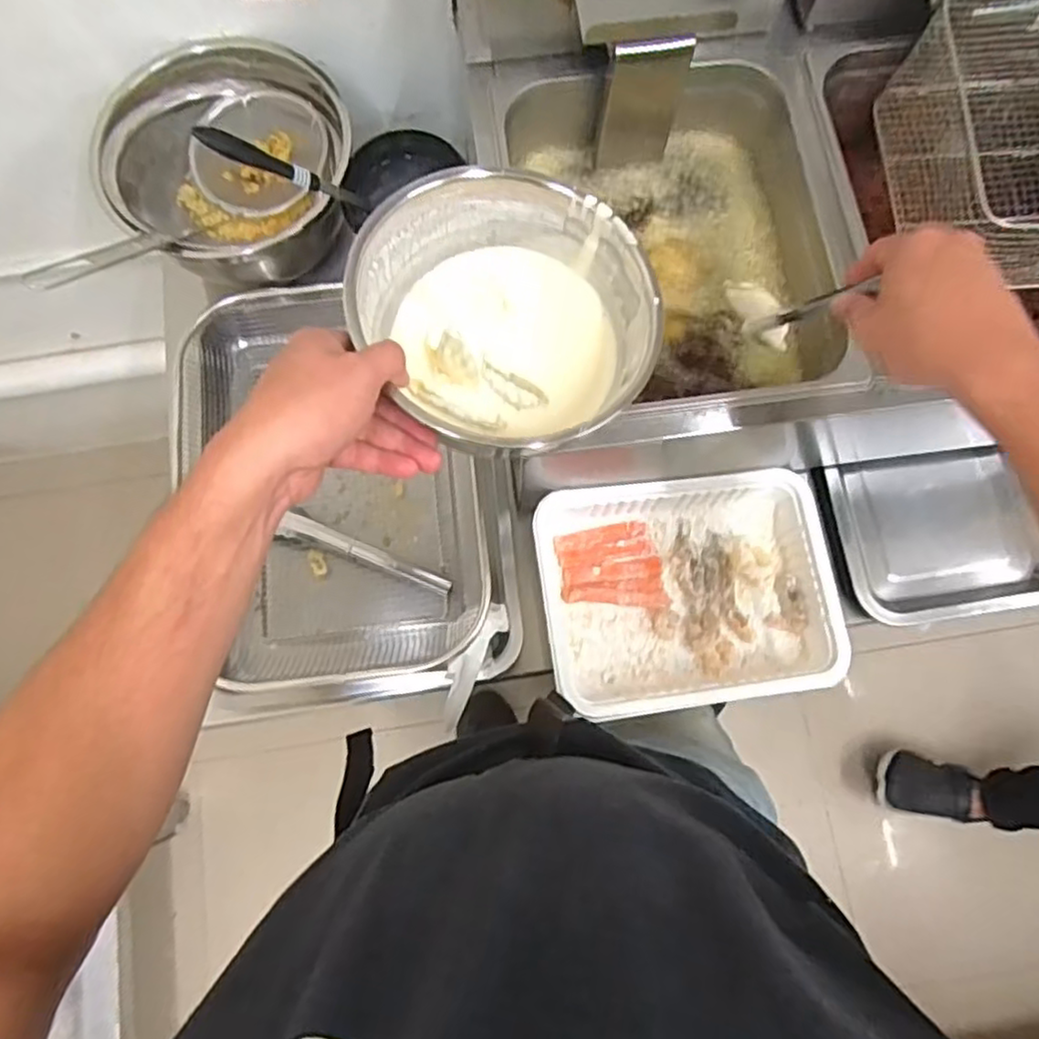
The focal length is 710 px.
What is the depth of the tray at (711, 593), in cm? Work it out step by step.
Endpoints: (543, 611), (832, 569)
True span ≈ 26.5 cm
Span in the image = √((832 - 543)² + (611 - 569)²) = 292 px
Depth = focal length · true span / span in the image = 710 · 26.5 / 292 = 64.4 cm
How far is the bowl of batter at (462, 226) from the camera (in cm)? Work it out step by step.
Endpoints: (343, 308), (662, 310)
True span ≈ 20.7 cm
Span in the image = √((662 - 343)² + (310 - 308)²) = 319 px
Depth = focal length · true span / span in the image = 710 · 20.7 / 319 = 46.1 cm
